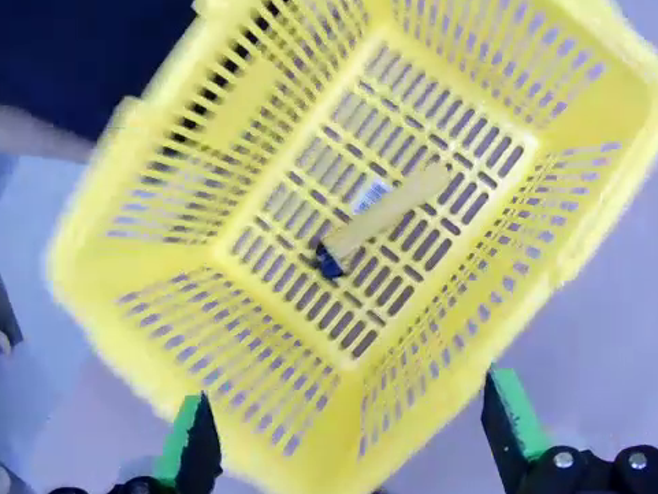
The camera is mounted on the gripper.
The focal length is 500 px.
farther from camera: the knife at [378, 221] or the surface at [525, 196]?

The knife at [378, 221]

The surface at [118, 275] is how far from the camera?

Approx. 34.0 centimetres

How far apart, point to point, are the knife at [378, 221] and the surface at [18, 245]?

Approx. 165.9 centimetres

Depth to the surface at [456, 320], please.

Approx. 32.3 centimetres

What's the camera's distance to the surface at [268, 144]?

Approx. 42.5 centimetres

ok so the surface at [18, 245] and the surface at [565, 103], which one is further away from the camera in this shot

The surface at [18, 245]

